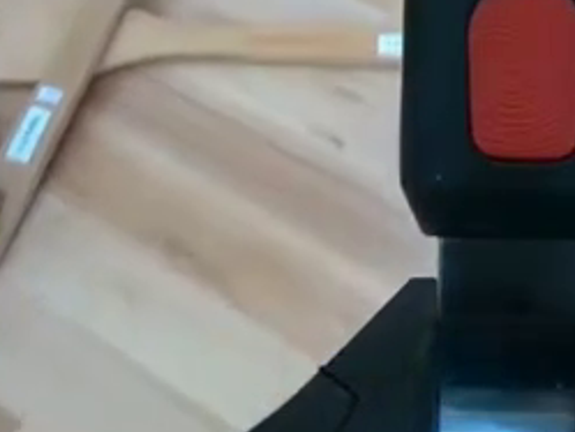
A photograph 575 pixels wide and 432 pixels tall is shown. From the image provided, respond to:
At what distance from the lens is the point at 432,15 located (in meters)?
0.078

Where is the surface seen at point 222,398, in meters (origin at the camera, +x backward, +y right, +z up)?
(-0.340, -0.026, -0.079)

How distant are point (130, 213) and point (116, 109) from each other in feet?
0.197

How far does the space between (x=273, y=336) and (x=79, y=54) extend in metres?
0.180

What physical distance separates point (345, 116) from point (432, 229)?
0.994ft

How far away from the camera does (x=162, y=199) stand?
38.2cm

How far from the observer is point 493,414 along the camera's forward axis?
8.9 cm

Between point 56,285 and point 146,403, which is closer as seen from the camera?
point 146,403

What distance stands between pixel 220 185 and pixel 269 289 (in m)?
0.060

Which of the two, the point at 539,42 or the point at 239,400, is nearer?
the point at 539,42

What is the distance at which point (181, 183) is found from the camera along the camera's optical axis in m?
0.384

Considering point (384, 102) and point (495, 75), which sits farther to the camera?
point (384, 102)

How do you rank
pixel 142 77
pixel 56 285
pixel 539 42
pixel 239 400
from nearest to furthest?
pixel 539 42
pixel 239 400
pixel 56 285
pixel 142 77

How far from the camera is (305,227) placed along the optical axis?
36.3cm

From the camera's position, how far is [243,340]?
34.8 cm

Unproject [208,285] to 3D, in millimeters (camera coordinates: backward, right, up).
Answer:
(-361, -34, -32)

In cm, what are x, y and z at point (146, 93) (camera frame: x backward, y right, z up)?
(-40.7, -7.1, 6.4)

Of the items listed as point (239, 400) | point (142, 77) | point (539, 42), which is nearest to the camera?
point (539, 42)

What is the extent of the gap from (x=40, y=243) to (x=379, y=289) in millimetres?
164

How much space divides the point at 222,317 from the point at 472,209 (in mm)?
283

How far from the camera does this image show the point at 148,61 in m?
0.414

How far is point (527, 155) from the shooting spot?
0.250 feet

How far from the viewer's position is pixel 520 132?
76 millimetres
